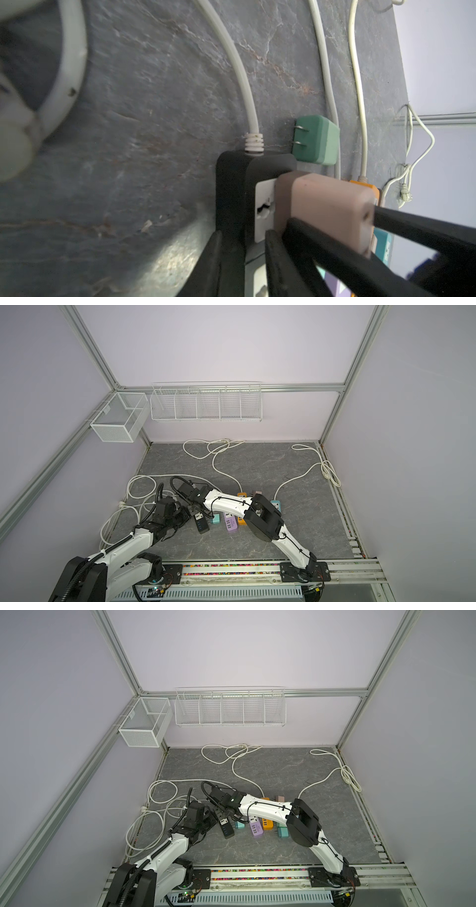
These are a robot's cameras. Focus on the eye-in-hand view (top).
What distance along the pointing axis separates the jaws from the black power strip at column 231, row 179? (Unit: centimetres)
About 2 cm, forward only.
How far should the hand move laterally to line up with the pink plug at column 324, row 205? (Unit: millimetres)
41 mm right to line up with the pink plug at column 324, row 205.
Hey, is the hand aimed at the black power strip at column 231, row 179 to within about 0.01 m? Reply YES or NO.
NO
